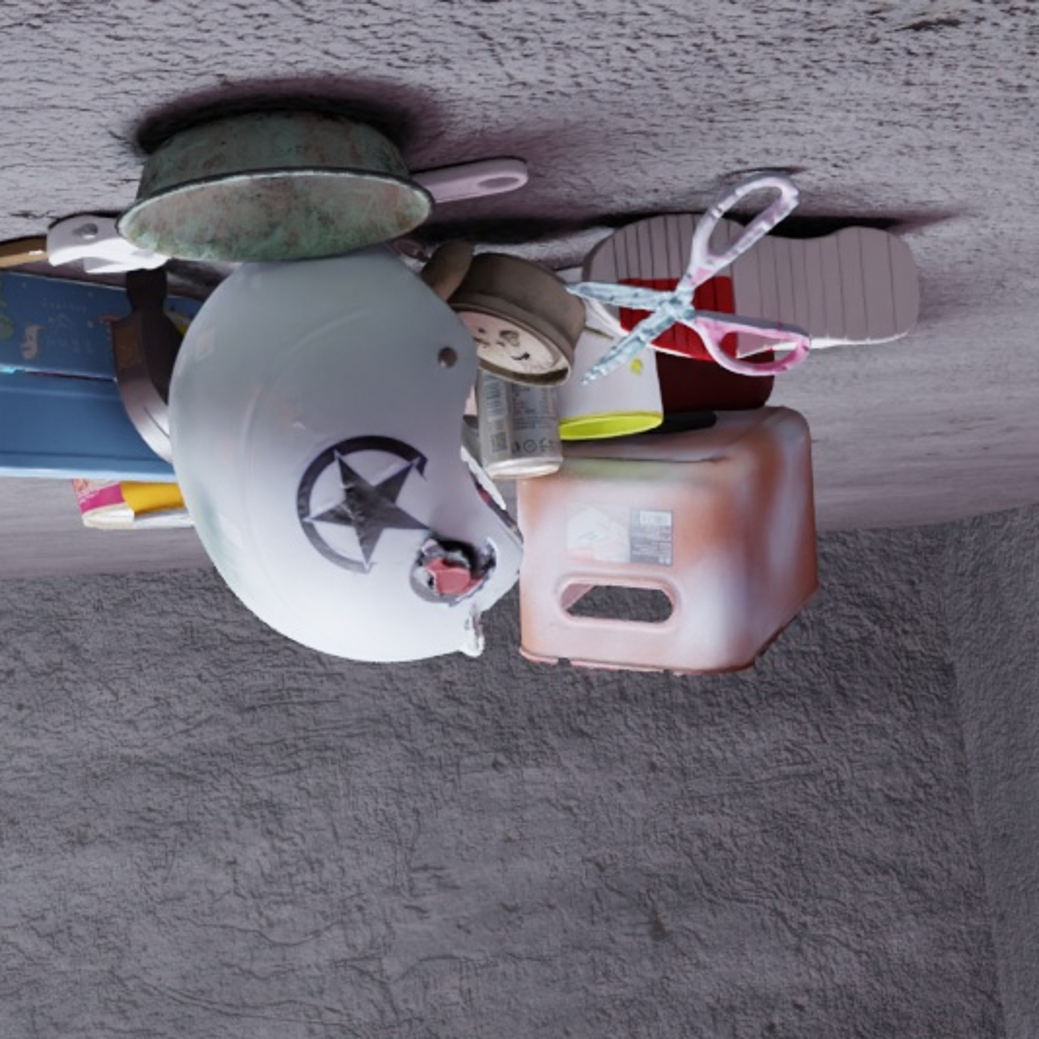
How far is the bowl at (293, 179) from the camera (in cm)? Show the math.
Opposite edges: (118, 220), (433, 205)
Physical size parallel to the image plane ≈ 15.6 cm
Size in the image = √((433 − 118)² + (220 − 205)²) = 315 px
Focal length ≈ 1790 px
Depth = focal length × physical size ÷ size in the image = 1790 × 15.6 ÷ 315 = 88.6 cm
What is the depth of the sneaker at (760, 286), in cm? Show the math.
Opposite edges: (583, 278), (920, 303)
Physical size parallel to the image plane ≈ 21.8 cm
Size in the image = √((920 − 583)² + (303 − 278)²) = 338 px
Depth = focal length × physical size ÷ size in the image = 1790 × 21.8 ÷ 338 = 115.4 cm
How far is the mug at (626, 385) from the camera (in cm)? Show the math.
Opposite edges: (590, 309), (590, 439)
Physical size parallel to the image plane ≈ 8.9 cm
Size in the image = 439 − 309 = 130 px
Depth = focal length × physical size ÷ size in the image = 1790 × 8.9 ÷ 130 = 122.5 cm
